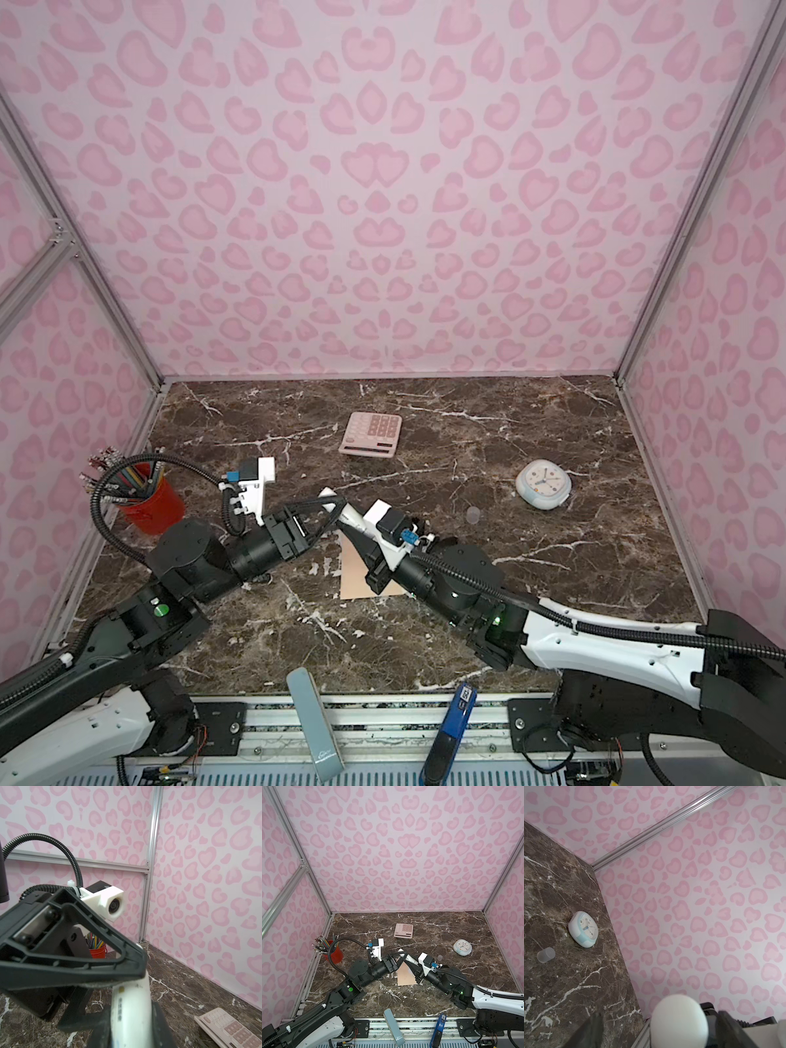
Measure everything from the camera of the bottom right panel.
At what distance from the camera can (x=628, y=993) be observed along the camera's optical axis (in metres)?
0.654

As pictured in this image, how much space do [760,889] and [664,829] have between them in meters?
0.499

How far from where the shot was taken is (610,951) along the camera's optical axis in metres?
0.660

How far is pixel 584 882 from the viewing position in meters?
0.698

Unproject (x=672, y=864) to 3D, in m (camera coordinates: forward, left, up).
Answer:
(0.801, -0.081, 0.226)

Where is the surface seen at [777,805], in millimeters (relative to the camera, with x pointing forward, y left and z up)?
(715, -512, 435)

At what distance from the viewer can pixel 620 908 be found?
0.841 m

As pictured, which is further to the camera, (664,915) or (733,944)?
(664,915)

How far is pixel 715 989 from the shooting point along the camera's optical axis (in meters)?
0.693

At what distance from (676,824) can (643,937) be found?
52.2cm

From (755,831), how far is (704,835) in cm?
21.0

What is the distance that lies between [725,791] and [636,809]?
15.98 inches

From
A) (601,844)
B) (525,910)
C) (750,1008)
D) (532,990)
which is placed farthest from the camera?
(601,844)

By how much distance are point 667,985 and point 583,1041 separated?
2.351 feet

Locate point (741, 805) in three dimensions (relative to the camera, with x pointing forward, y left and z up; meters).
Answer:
(0.750, -0.379, 0.453)

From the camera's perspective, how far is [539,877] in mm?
477

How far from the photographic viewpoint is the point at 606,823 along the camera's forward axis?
0.694 meters

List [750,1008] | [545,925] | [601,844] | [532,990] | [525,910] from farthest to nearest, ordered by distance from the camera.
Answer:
[601,844]
[750,1008]
[545,925]
[525,910]
[532,990]

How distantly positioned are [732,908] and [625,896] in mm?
494

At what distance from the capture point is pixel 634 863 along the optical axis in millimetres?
848

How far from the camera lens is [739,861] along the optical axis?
730mm

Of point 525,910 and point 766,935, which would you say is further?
point 766,935

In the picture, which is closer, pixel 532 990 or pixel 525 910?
pixel 532 990
